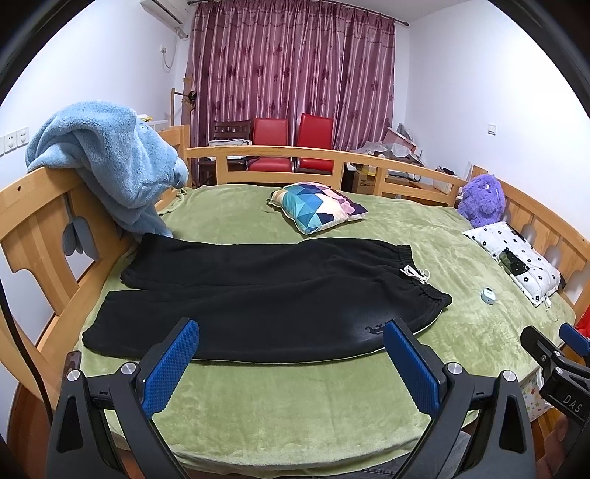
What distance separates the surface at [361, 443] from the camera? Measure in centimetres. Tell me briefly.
From where the picture was taken, the surface at [361, 443] is about 28 centimetres away.
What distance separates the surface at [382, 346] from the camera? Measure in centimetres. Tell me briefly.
From where the picture was taken, the surface at [382, 346] is about 44 centimetres away.
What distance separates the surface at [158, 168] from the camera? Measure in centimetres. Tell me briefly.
From where the picture was taken, the surface at [158, 168] is about 54 centimetres away.
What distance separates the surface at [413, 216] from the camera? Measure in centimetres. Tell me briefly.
From where the picture was taken, the surface at [413, 216] is about 115 centimetres away.
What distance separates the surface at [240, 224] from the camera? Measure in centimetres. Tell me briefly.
From where the picture was taken, the surface at [240, 224] is about 89 centimetres away.
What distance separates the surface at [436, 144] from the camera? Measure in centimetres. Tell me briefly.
From where the picture was taken, the surface at [436, 144] is about 175 centimetres away.
